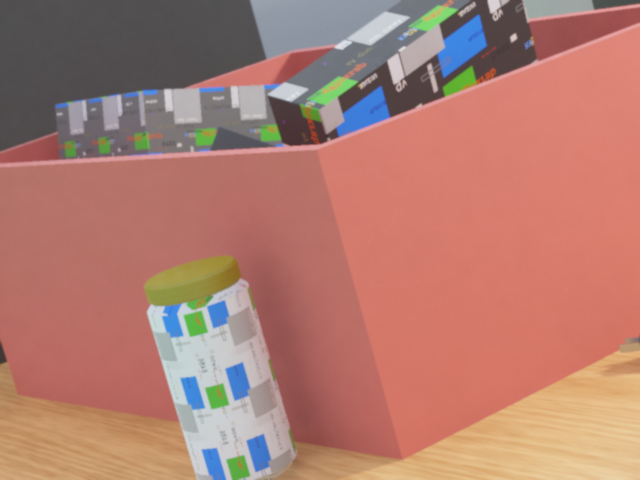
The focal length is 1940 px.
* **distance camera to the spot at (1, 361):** 6 feet.
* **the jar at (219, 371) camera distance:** 4 feet.
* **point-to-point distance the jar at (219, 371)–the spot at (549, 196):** 1 foot.
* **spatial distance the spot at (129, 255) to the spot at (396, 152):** 1 foot.
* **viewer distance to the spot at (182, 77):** 7 feet.
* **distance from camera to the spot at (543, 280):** 5 feet.
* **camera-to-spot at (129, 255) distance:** 5 feet.
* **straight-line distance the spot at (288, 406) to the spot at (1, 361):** 2 feet.
